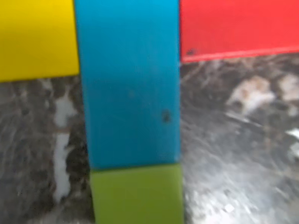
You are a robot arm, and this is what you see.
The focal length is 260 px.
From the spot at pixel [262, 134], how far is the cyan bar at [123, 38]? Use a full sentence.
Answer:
The real-world distance between the spot at pixel [262, 134] and the cyan bar at [123, 38] is approximately 2.5 inches.
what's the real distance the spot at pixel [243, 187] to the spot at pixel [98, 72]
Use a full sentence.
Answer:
The direct distance between the spot at pixel [243, 187] and the spot at pixel [98, 72] works out to 2.8 inches.
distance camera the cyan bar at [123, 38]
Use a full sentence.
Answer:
The camera's distance to the cyan bar at [123, 38] comes out to 2.9 inches.
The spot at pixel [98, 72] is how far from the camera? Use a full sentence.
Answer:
The image puts the spot at pixel [98, 72] at a depth of 2.9 inches.
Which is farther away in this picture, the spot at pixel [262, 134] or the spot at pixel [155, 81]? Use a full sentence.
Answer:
Comparing the spot at pixel [262, 134] with the spot at pixel [155, 81], the object at greater depth is the spot at pixel [262, 134].
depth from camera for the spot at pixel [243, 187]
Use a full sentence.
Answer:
From where the picture was taken, the spot at pixel [243, 187] is about 4.1 inches away.
